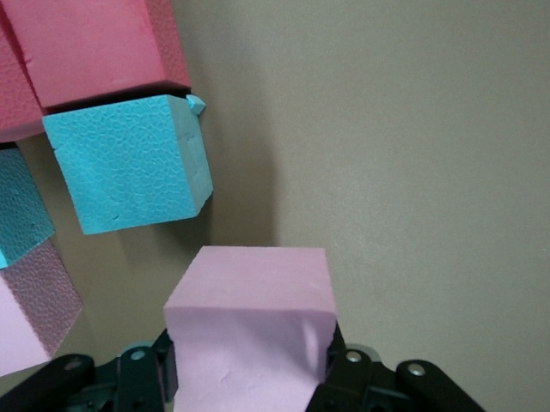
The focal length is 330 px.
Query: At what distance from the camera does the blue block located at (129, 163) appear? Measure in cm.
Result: About 15.6 cm.
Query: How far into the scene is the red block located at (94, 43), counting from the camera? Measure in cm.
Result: About 14.2 cm.
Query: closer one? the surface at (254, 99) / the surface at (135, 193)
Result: The surface at (135, 193).
